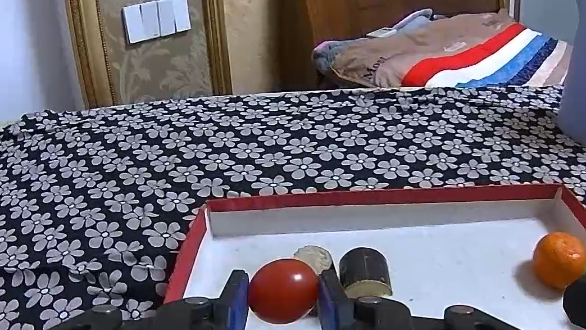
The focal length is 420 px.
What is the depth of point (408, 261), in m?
0.305
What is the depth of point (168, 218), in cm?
37.3
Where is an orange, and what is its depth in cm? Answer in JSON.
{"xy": [559, 256], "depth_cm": 25.3}
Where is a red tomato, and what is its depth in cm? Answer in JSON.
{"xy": [285, 286], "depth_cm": 13.5}
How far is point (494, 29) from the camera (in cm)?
156.7
